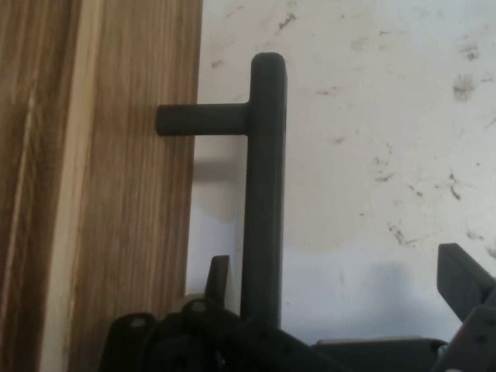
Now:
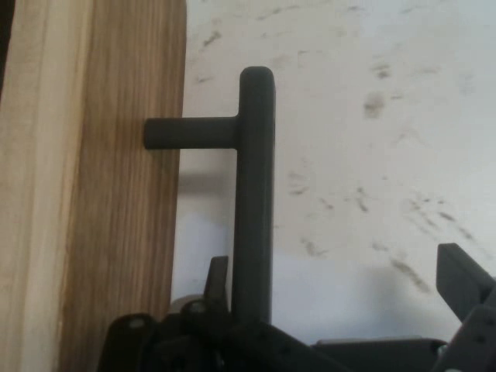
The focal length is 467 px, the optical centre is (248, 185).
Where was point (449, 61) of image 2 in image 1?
out of view
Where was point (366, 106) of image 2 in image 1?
[457, 89]
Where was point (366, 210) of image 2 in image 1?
[459, 197]
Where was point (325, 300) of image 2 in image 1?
[415, 290]
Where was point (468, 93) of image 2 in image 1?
out of view
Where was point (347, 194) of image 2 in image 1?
[437, 181]
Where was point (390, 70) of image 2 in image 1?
[482, 51]
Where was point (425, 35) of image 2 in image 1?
out of view
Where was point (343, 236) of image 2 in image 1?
[434, 225]
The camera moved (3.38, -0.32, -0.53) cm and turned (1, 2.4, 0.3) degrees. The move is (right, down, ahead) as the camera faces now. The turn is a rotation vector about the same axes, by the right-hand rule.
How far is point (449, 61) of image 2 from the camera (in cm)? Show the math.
In image 1: out of view, so can't triangulate
Depth by eye ≈ 25.7 cm
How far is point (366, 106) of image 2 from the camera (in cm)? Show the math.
In image 1: (457, 89)
Lens distortion: small
Without the rotation = (457, 89) rotated by (-1, -2.4, -0.3) degrees = (433, 98)
Parallax in x = 433 - 366 = 67 px
Pixels from centre = 433 - 248 = 185 px
Depth = (focal length × move right - pixels from centre × move ahead) / parallax = (467 × 3.38 - 185 × (-0.53)) / 67 = (1578.46 - (-98.05)) / 67 = 1676.51 / 67 = 25.0 cm
